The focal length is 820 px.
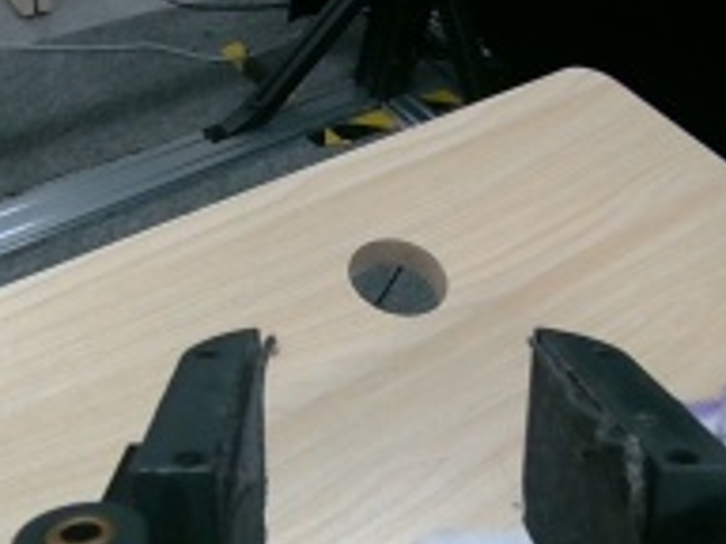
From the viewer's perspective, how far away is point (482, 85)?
4.744 ft

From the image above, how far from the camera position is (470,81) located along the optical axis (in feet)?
4.733

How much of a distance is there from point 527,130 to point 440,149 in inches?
2.49

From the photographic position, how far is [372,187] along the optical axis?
445 millimetres

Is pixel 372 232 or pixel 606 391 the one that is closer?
pixel 606 391

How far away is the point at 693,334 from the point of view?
16.45 inches

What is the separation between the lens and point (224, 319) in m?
0.365

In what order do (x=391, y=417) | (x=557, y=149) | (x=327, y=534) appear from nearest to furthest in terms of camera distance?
1. (x=327, y=534)
2. (x=391, y=417)
3. (x=557, y=149)

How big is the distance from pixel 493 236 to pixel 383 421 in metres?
0.138

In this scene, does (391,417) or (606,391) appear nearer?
(606,391)

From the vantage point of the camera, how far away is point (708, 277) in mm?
450

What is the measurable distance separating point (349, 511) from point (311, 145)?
3.798ft

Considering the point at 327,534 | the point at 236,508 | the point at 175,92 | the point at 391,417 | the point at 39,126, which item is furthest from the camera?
the point at 175,92

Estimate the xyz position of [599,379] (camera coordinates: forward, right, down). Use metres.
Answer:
(0.090, 0.026, 0.012)

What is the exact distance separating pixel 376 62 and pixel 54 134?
0.567 meters

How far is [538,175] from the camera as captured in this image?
48.0 cm

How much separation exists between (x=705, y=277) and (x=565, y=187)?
91 mm

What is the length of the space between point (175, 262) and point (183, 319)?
3.3 centimetres

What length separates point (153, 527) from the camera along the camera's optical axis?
0.235ft

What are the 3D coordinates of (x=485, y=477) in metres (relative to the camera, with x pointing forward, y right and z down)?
(0.336, 0.051, 0.085)

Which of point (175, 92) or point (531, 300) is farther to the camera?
point (175, 92)

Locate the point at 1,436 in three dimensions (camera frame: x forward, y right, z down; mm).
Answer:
(304, -138, 63)

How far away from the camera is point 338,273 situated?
1.300ft
